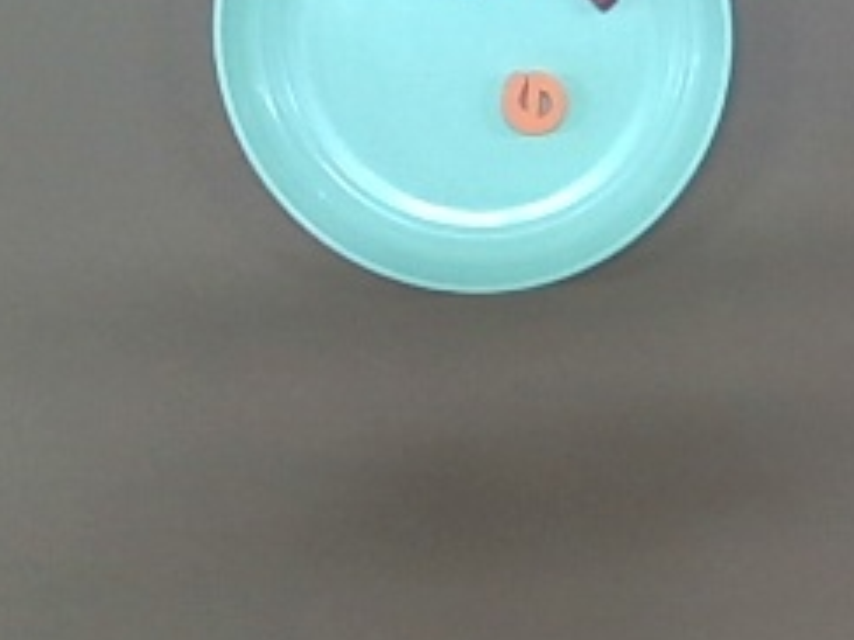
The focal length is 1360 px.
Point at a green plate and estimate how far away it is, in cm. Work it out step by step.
Pixel: (369, 75)
Endpoints: (215, 33), (729, 33)
Size in pixels = 729 - 215 = 514 px
Actual size ≈ 19.7 cm
Depth = focal length * actual size / size in pixels = 1360 * 19.7 / 514 = 52.1 cm
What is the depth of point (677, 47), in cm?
53.6
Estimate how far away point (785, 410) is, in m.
0.581
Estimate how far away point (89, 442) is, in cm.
57.0
